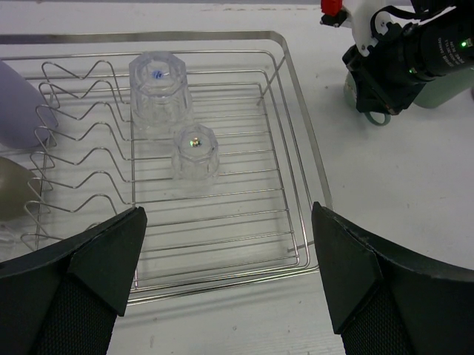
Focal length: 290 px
Q1. Where would you grab the beige cup at (15, 196), its left or right side, to pull it out toward the nearest side edge of the image?
(A) left
(B) right
A1. (A)

Q2. From the point of view of a person staring straight into this camera, is the lavender cup at (18, 103) toward their left or right?
(A) right
(B) left
A2. (A)

